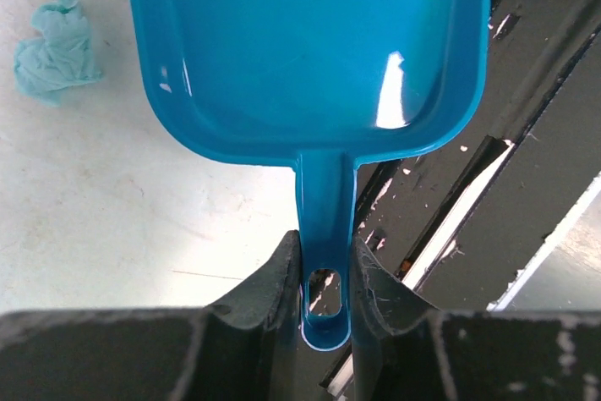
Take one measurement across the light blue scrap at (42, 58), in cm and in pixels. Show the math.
Real span ≈ 4.7 cm
Edge pixels: (14, 75), (90, 31)
Span in the image = √((90 − 14)² + (75 − 31)²) = 88 px
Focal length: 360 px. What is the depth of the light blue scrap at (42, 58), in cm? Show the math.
Depth = focal length × real span ÷ span in the image = 360 × 4.7 ÷ 88 = 19.2 cm
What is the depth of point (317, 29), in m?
0.13
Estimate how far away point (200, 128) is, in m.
0.13
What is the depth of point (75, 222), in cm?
24.7
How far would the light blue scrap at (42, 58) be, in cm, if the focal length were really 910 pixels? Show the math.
Depth = focal length × real span ÷ span in the image = 910 × 4.7 ÷ 88 = 48.6 cm
